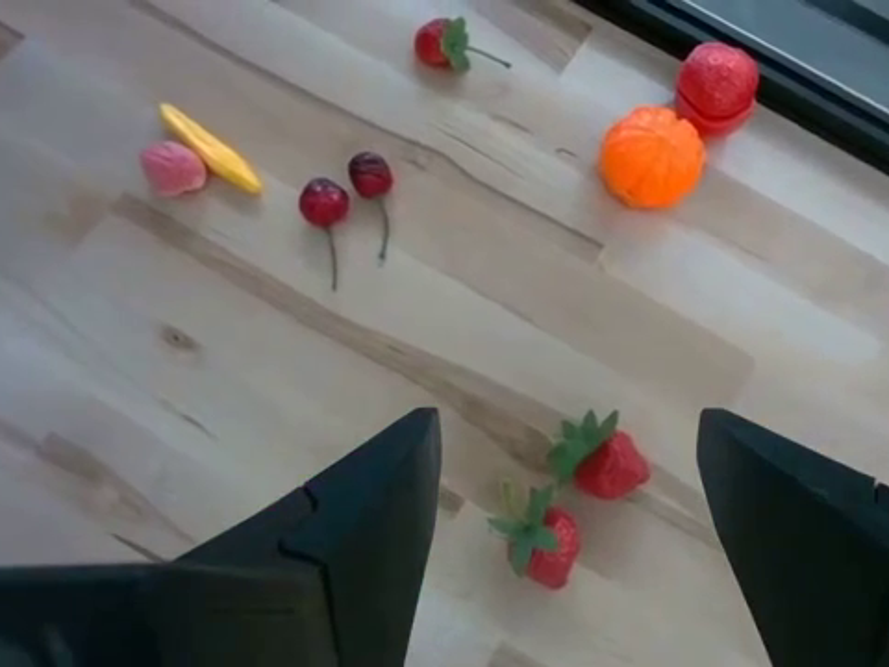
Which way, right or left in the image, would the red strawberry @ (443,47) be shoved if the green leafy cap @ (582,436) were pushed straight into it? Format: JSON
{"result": "left"}
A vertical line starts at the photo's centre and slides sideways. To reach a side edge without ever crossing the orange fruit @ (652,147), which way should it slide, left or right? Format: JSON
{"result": "left"}
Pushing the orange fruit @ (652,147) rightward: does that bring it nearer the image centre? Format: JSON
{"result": "no"}
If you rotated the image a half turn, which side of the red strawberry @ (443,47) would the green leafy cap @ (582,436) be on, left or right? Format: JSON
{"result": "left"}
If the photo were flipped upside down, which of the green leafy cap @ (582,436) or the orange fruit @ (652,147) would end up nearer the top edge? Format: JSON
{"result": "the green leafy cap"}
